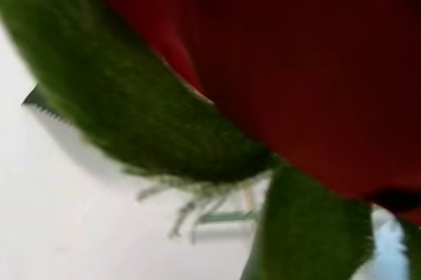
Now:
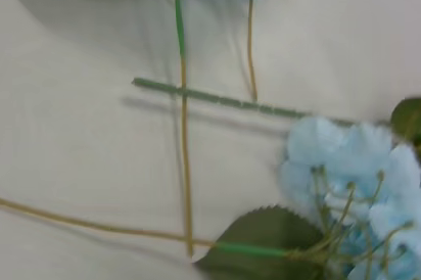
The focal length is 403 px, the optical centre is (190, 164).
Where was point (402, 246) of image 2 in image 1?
out of view
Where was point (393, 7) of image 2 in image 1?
out of view
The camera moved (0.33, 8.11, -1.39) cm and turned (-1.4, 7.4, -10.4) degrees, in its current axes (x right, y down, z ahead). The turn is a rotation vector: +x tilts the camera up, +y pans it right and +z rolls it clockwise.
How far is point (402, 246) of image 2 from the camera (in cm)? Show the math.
In image 1: out of view, so can't triangulate
Depth ≈ 24.7 cm
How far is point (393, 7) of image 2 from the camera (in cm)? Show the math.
In image 1: out of view, so can't triangulate
Depth ≈ 41.4 cm
